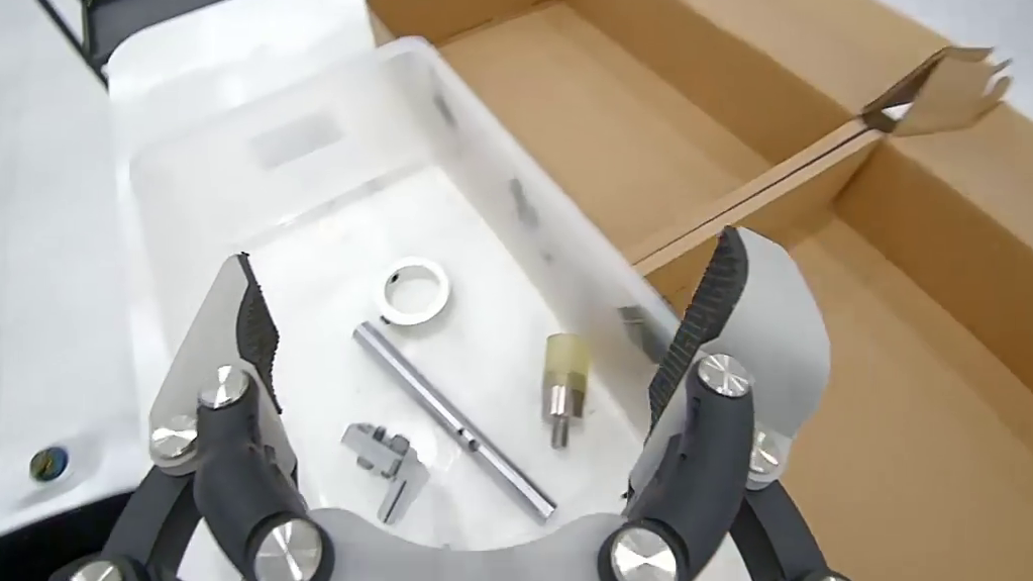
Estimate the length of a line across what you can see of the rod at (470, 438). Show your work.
Actual span ~ 15.6 cm
Edges: (357, 328), (550, 516)
Apparent span = sqrt((550 - 357)**2 + (516 - 328)**2) = 269 px
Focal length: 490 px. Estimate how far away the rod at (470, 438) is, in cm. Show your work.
Distance from the camera = focal length * actual span / apparent span = 490 * 15.6 / 269 = 28.4 cm
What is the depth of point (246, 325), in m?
0.099
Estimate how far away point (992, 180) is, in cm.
28.4
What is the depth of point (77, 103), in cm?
154.8
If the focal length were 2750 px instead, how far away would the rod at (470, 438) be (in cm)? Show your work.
Distance from the camera = focal length * actual span / apparent span = 2750 * 15.6 / 269 = 159.5 cm
